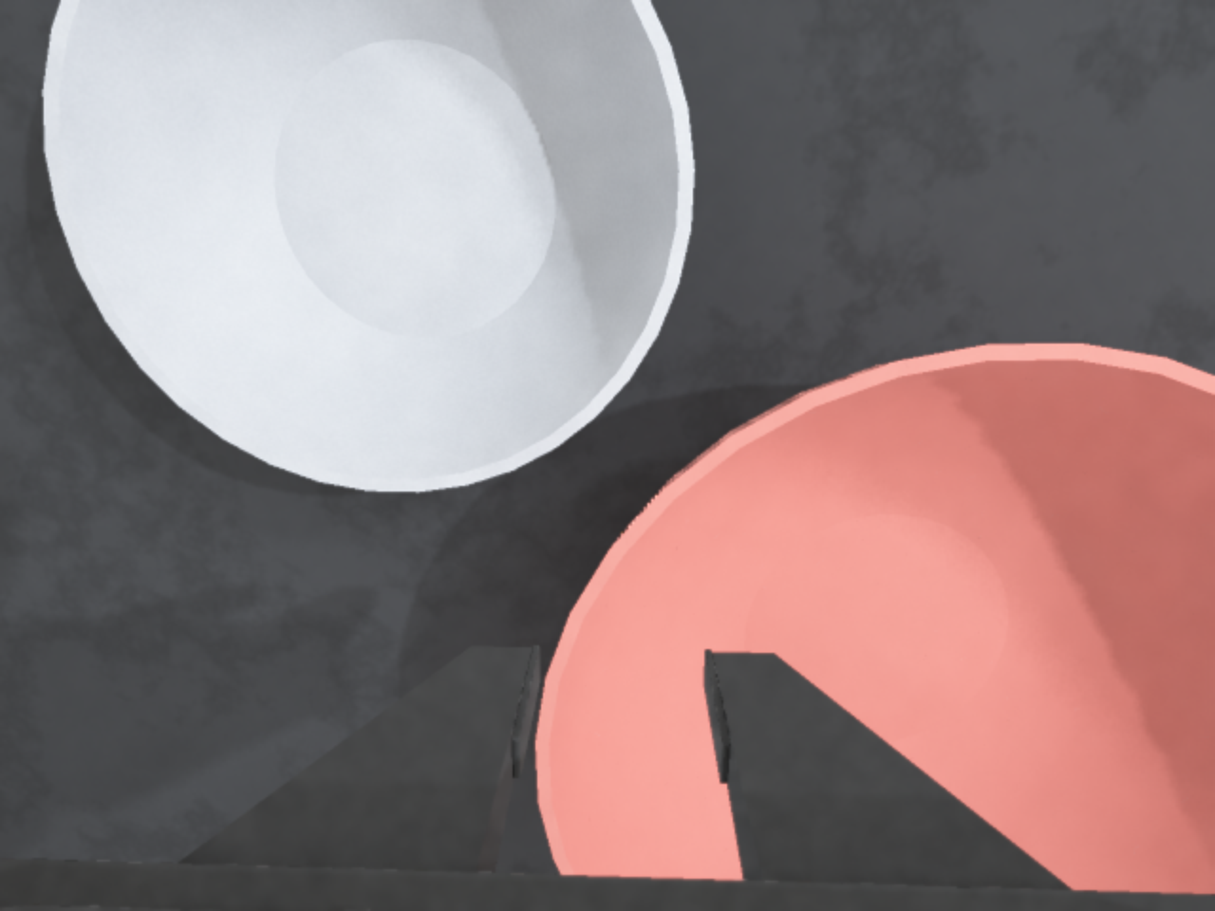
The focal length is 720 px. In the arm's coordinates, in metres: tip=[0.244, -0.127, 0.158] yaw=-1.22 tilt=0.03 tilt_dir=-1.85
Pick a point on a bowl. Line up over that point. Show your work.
Bowl: at (374, 217)
Where the gripper would land: (615, 441)
Offset right in the image ≈ -0.061 m
Offset up in the image ≈ 0.058 m
Image right, in the arm's axes = (cos(yaw), sin(yaw)) = (cos(-1.22), sin(-1.22)) = (0.344, -0.939)
Image up, in the arm's axes = (-sin(yaw), cos(yaw)) = (0.939, 0.344)
Move = offset right * image right + offset up * image up = -0.061 * (0.344, -0.939) + 0.058 * (0.939, 0.344) = (0.033, 0.077) m
Target = tip + move = (0.244, -0.127) + (0.033, 0.077) = (0.277, -0.050) m
Length of the move = sqrt(0.033^2 + 0.077^2) = 0.084 m
Lined up already (within 0.02 m)? 0.084 >= 0.02, so no
